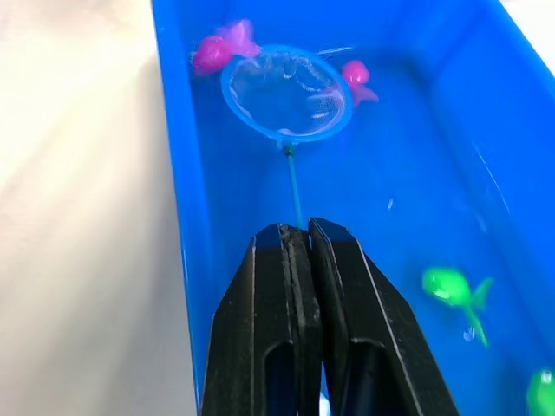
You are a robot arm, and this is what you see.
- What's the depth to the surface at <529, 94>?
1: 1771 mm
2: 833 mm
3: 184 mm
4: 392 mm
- 3
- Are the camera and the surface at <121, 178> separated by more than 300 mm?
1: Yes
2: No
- 2
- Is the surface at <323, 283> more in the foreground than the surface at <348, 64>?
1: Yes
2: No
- 1
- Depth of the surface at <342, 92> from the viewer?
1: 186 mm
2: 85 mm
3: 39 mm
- 1
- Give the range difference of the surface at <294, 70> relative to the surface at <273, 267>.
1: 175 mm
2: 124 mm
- 2
